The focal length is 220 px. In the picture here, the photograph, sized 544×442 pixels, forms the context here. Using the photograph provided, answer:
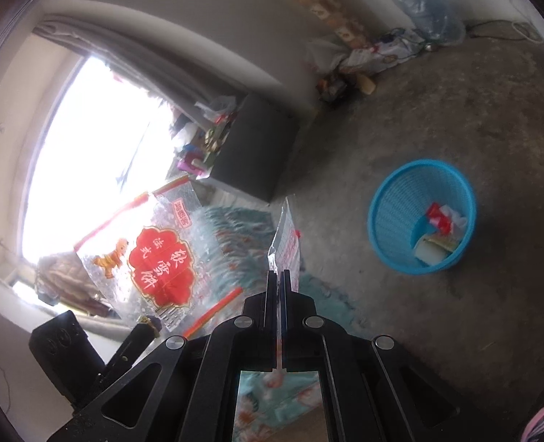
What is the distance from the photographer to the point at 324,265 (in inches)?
34.16

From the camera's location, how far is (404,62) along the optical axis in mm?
789

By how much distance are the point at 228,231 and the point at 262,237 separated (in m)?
0.084

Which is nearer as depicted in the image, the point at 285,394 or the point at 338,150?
the point at 285,394

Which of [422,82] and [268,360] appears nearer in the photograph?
[268,360]

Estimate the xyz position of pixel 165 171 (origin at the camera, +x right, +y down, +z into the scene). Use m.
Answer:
(-1.230, -0.572, 2.322)

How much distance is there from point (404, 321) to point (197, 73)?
1.747 m

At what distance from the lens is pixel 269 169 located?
134.2cm

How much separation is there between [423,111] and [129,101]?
2.749m

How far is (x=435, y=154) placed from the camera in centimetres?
59.0

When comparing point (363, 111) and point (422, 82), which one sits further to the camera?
point (363, 111)

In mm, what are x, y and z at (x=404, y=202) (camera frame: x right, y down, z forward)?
(349, -49, 515)

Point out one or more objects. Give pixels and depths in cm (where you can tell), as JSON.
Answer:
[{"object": "small thin clear wrapper", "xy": [285, 235]}, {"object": "dark cabinet", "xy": [254, 156], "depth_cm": 127.5}, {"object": "grey concrete floor", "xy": [456, 105]}, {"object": "blue mesh trash basket", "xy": [387, 217]}]

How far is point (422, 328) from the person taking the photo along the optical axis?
1.555 ft

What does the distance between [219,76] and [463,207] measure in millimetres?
1558

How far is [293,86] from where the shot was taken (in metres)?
1.184

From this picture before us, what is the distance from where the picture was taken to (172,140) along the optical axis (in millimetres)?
1563

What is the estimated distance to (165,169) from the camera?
2.317 m
